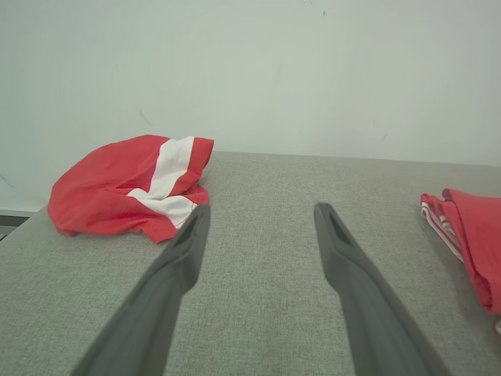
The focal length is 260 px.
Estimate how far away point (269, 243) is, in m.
0.27
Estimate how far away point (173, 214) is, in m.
0.28
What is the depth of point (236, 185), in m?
0.36
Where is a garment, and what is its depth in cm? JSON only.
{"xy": [128, 191], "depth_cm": 28.0}
